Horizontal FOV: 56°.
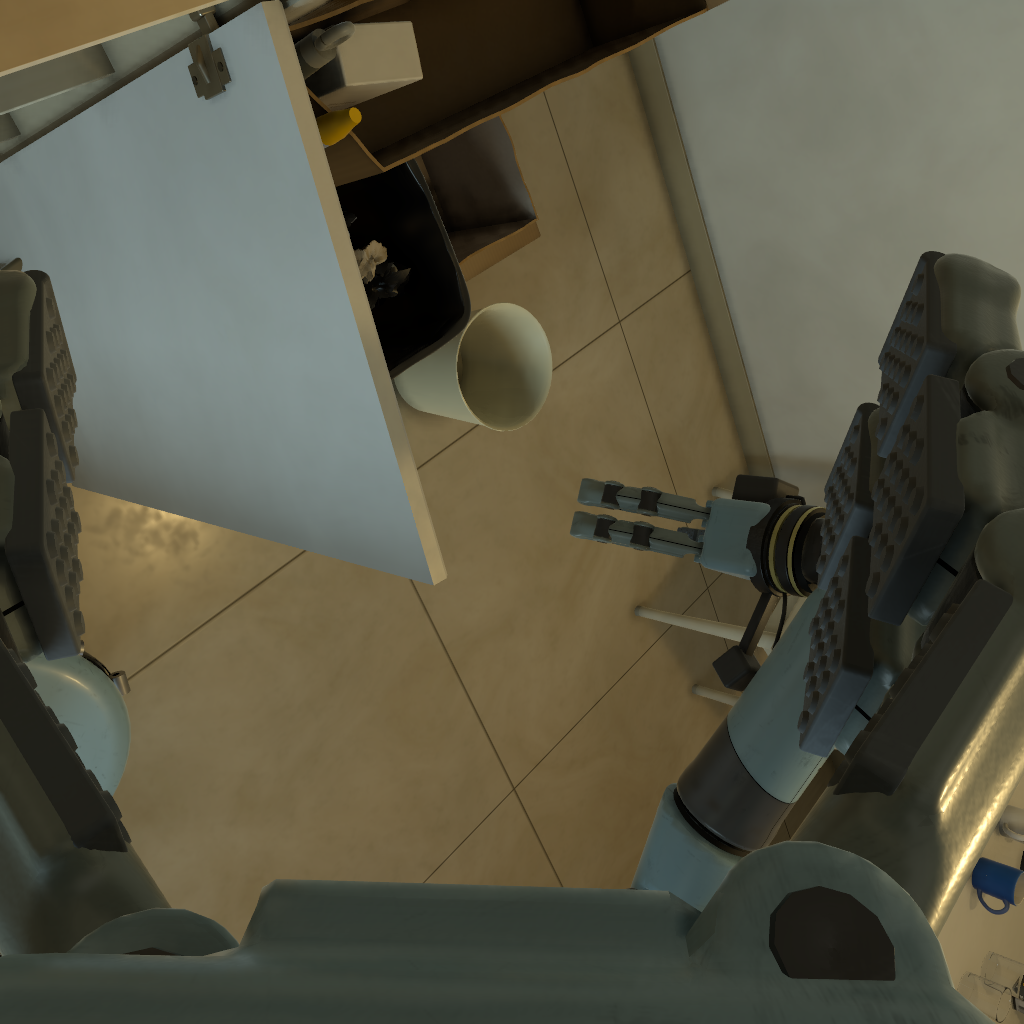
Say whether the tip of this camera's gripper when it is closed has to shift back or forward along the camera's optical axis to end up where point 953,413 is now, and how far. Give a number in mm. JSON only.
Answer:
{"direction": "back", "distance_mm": 39}

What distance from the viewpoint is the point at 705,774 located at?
65.0 centimetres

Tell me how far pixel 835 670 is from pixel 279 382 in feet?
2.61

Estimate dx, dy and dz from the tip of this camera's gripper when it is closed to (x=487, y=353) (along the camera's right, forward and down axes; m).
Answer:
(-0.045, 1.833, -0.301)

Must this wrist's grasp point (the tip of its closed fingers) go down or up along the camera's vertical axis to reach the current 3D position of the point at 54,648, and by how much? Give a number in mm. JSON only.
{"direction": "down", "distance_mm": 39}

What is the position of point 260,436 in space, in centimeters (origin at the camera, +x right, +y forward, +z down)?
(-24.4, 93.5, -7.3)

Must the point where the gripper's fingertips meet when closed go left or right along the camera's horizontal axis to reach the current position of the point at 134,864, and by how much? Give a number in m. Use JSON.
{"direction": "left", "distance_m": 0.026}

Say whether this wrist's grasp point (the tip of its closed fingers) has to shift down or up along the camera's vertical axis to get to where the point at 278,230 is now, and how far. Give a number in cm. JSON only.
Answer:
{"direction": "up", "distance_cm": 19.7}

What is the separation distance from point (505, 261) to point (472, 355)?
24.0cm

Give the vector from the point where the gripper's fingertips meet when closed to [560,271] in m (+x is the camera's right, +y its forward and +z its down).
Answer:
(0.116, 2.052, -0.523)

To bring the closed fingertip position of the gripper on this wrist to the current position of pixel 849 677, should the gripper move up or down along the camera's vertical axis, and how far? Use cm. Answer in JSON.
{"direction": "down", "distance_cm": 4.3}

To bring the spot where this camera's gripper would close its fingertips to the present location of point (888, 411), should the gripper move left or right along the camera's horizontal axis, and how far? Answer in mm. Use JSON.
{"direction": "right", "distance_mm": 54}

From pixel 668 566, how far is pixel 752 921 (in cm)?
253.9

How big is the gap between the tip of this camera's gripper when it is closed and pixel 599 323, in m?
2.20

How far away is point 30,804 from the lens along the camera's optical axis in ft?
0.25

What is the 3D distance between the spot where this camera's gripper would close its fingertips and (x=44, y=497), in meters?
0.07

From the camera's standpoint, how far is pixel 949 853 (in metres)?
0.07

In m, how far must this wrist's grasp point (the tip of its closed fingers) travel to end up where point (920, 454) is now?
0.07

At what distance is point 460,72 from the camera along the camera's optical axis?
4.256 feet

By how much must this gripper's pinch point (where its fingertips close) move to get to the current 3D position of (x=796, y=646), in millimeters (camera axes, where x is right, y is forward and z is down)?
(188, 478, 110)
